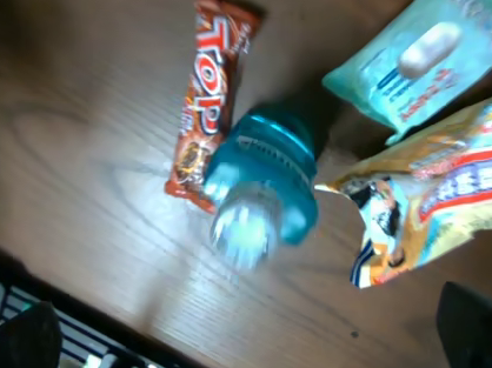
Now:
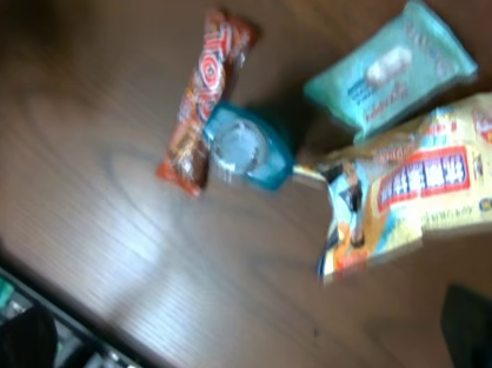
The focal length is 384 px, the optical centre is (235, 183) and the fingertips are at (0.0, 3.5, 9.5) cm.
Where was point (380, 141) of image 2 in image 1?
[420, 150]
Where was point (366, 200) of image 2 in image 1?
[405, 218]
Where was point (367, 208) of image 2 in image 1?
[407, 225]
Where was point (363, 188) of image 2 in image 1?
[400, 209]
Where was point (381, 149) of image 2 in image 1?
[422, 161]
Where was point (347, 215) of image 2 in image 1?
[384, 237]
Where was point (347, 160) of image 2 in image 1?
[381, 178]
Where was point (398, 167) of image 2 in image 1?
[442, 176]
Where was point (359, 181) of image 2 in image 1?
[396, 202]
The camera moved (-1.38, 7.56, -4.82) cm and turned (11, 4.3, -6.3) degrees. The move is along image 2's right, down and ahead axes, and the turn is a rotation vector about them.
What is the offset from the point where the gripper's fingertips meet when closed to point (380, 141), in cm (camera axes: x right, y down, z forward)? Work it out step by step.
Same point in image 1: (420, 150)
Lens distortion: small
With the camera's turn undone = (420, 150) rotated by (-11, -4.3, 6.3) degrees = (385, 242)
Shift in y = 242 - 141 = 101 px
Pixels from centre = 242 - 183 = 59 px
Depth = (focal length * move down - pixels from centre * move ahead) / shift = (384 * 7.56 - 59 * (-4.82)) / 101 = (2903.04 - (-284.38)) / 101 = 3187.42 / 101 = 31.6 cm
Right of the camera = (x - centre x) * depth / focal length = (380 - 235) * 31.6 / 384 = 11.9 cm
Down from the camera = (y - centre y) * depth / focal length = (141 - 183) * 31.6 / 384 = -3.5 cm
From the fingertips = (right, down, depth) - fingertips = (11.9, -3.5, 31.6) - (0.0, 3.5, 9.5) = (11.9, -7.0, 22.1) cm
Between the fingers? no
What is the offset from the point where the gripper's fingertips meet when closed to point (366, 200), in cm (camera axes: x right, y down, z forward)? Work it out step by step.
Same point in image 1: (405, 218)
Lens distortion: small
With the camera's turn undone = (405, 218) rotated by (-11, -4.3, 6.3) degrees = (369, 310)
Shift in y = 310 - 200 = 110 px
Pixels from centre = 310 - 183 = 127 px
Depth = (focal length * move down - pixels from centre * move ahead) / shift = (384 * 7.56 - 127 * (-4.82)) / 110 = (2903.04 - (-612.14)) / 110 = 3515.18 / 110 = 32.0 cm
Right of the camera = (x - centre x) * depth / focal length = (366 - 235) * 32.0 / 384 = 10.9 cm
Down from the camera = (y - centre y) * depth / focal length = (200 - 183) * 32.0 / 384 = 1.4 cm
From the fingertips = (right, down, depth) - fingertips = (10.9, 1.4, 32.0) - (0.0, 3.5, 9.5) = (10.9, -2.1, 22.5) cm
Between the fingers? no
